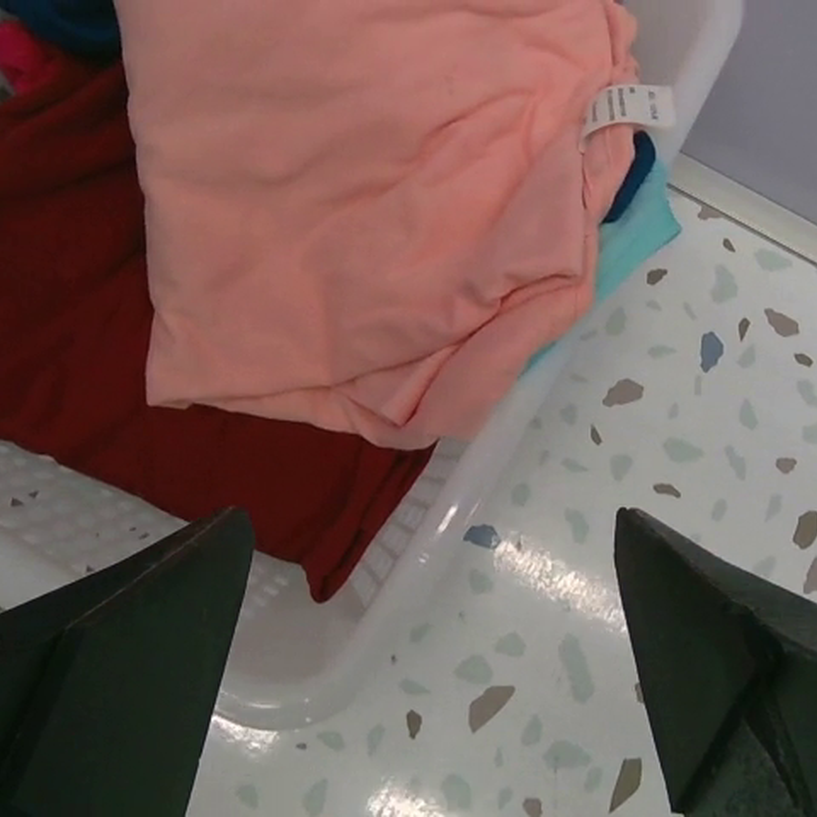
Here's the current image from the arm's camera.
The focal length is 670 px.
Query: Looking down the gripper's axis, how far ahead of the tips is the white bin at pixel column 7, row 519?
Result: ~4.4 centimetres.
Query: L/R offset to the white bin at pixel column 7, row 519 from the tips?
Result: Left 15.0 centimetres.
